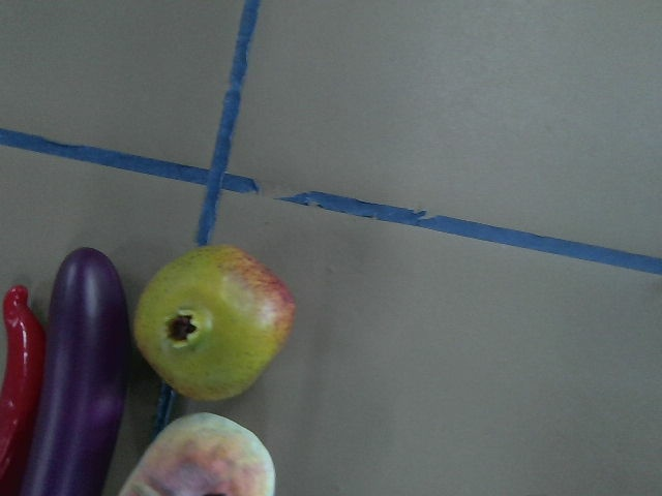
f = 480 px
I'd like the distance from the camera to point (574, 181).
approximately 30.2 centimetres
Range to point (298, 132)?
approximately 30.1 centimetres
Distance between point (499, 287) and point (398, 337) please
approximately 6.9 centimetres
